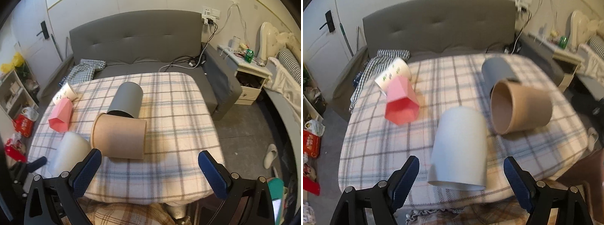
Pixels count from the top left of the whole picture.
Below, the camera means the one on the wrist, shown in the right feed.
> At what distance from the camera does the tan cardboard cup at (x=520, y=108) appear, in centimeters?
It's 16.1 centimeters away.
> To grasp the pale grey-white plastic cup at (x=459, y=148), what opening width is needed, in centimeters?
The pale grey-white plastic cup at (x=459, y=148): about 5.8 centimeters.
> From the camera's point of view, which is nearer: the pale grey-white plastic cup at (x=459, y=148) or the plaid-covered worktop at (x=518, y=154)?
The closer one is the pale grey-white plastic cup.
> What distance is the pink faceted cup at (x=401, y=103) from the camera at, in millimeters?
Estimated at 203 millimeters.
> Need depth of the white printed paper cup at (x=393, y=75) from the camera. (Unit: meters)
Maybe 0.254 meters.
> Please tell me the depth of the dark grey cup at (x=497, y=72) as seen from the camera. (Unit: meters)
It's roughly 0.227 meters from the lens.
